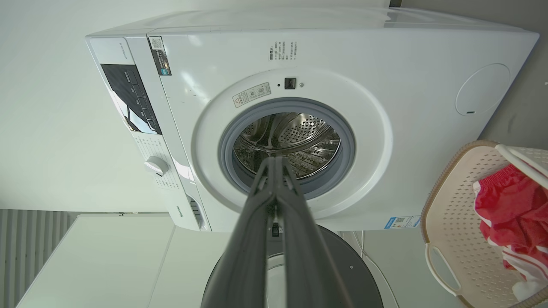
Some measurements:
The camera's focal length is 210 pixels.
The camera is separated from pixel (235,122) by 0.47 m.
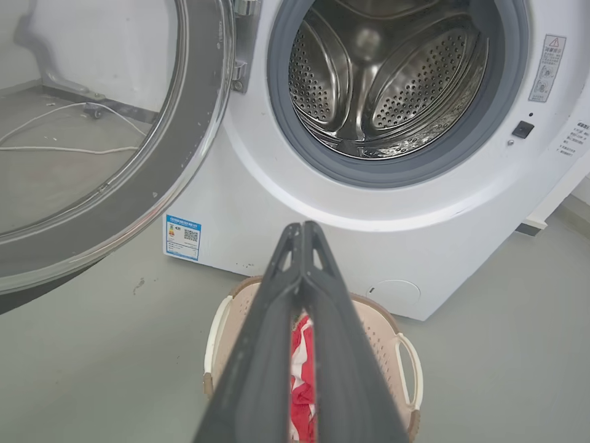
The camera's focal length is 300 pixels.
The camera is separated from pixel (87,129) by 0.27 m.
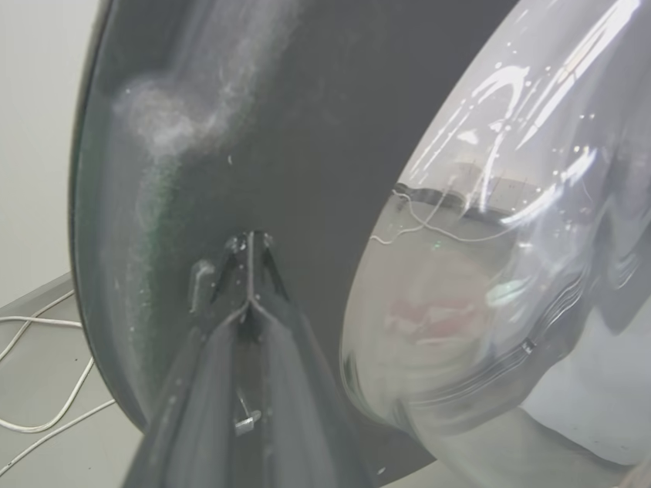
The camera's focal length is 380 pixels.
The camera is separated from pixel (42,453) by 0.55 m.
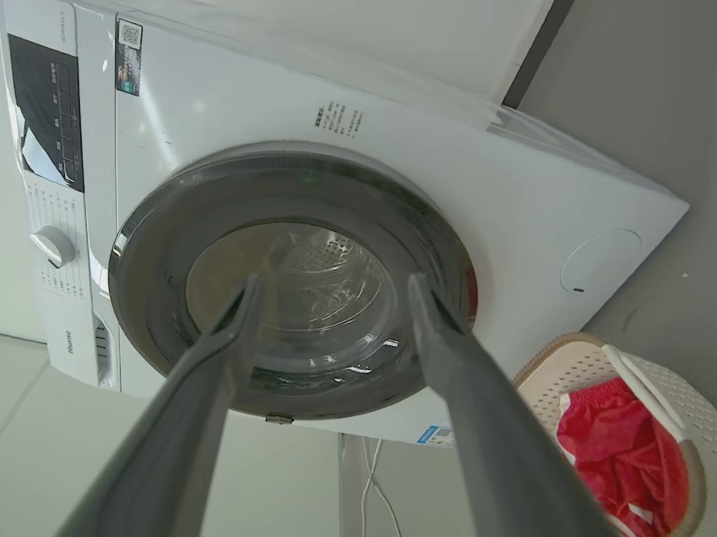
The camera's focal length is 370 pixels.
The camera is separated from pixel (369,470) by 1.35 m.
